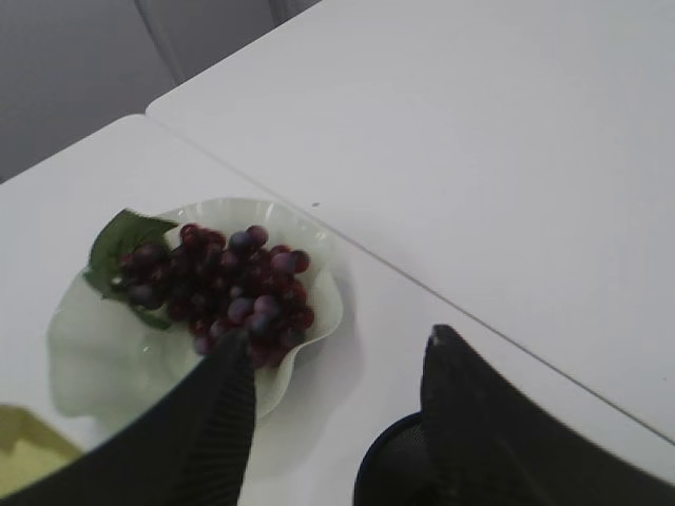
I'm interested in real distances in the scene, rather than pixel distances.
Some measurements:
- what is distance between point x=398, y=439 and point x=458, y=129
A rough figure will do. Reply in plain English.
- Between point x=398, y=439 and point x=458, y=129, the distance is 15 inches.
- Say which is more distant from the camera: point x=19, y=456 or point x=439, y=205. Reply in plain English.
- For point x=19, y=456 versus point x=439, y=205, the deeper object is point x=439, y=205.
- Along the viewing direction, how far away is point x=458, y=129? A rough figure will do. Reply in plain English.
- The depth of point x=458, y=129 is 21 inches.
- How big is the depth gap between point x=21, y=222 and point x=398, y=439? A rough figure will do. Reply in plain English.
- The front-to-back separation from point x=398, y=439 back to point x=21, y=222 is 13 inches.
- between point x=589, y=389 and point x=99, y=215 which is further from camera
Reply in plain English.
- For point x=589, y=389 versus point x=99, y=215, the deeper object is point x=99, y=215.
- Can you estimate how far point x=439, y=205 is from point x=589, y=389? A rough figure will do. Reply in plain English.
- The 3D distance between point x=589, y=389 and point x=439, y=205 comes to 8 inches.
- In three-dimensional space, how far apart are point x=21, y=222 and point x=19, y=456? A rough figure will do. Reply in plain English.
- Measured in 3D, the distance from point x=21, y=222 to point x=19, y=456 is 16 inches.
